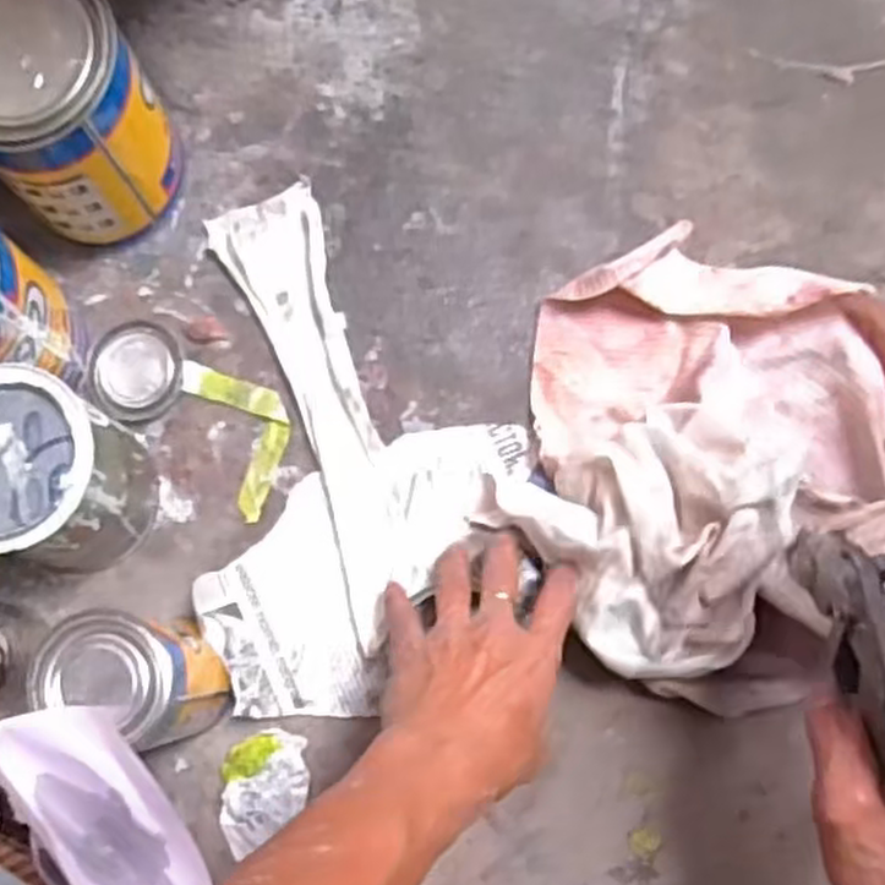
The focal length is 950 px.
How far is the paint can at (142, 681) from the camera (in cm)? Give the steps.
Opposite edges: (42, 642), (224, 716)
Actual size: about 10.8 cm
Size in the image = sqrt((224 - 42)^2 + (716 - 642)^2) = 196 px
Depth = focal length * actual size / size in the image = 950 * 10.8 / 196 = 52.3 cm
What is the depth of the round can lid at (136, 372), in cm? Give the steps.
Opposite edges: (138, 320), (138, 424)
Actual size: about 6.7 cm
Size in the image = 424 - 320 = 104 px
Depth = focal length * actual size / size in the image = 950 * 6.7 / 104 = 61.2 cm
